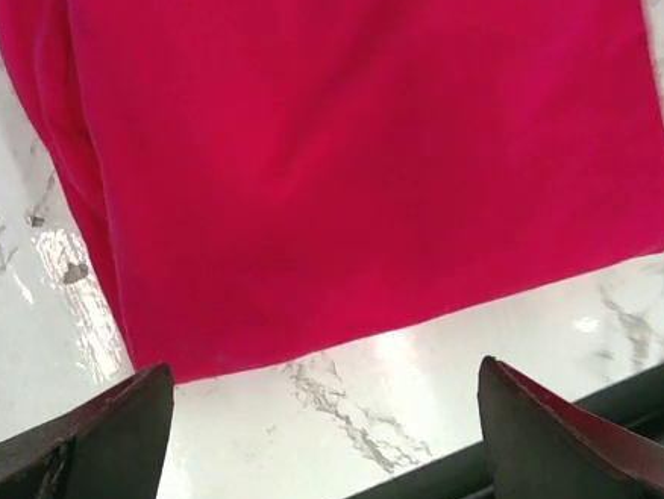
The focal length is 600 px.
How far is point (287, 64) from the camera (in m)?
0.215
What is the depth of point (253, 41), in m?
0.209
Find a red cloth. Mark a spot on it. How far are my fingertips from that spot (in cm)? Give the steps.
Where the fingertips would meet: at (323, 378), depth ≈ 14.9 cm
Red cloth: at (319, 143), depth ≈ 22.4 cm
Ahead = object depth - fingertip depth = 22.4 - 14.9 = 7.5 cm
Right of the fingertips ≈ -0.2 cm
Down from the fingertips ≈ -7.9 cm
Distance = √(ahead² + right² + down²) = √(7.5² + (-0.2)² + (-7.9)²) = 10.9 cm
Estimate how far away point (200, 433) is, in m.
0.259
